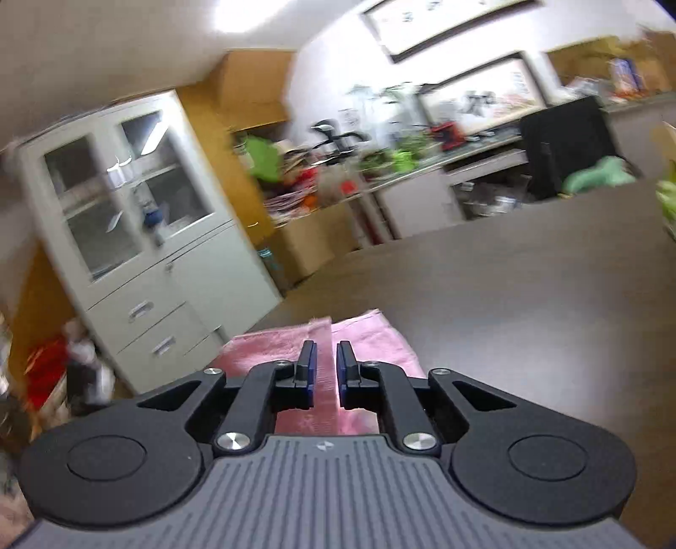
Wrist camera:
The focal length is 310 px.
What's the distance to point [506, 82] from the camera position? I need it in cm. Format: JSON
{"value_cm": 144.8}
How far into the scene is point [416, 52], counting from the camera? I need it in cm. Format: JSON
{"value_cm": 166.7}
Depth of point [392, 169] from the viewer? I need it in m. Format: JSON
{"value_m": 1.760}
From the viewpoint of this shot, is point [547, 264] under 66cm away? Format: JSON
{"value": true}
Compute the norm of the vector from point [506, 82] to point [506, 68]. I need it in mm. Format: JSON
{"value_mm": 100}
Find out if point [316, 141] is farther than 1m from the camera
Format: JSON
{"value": true}
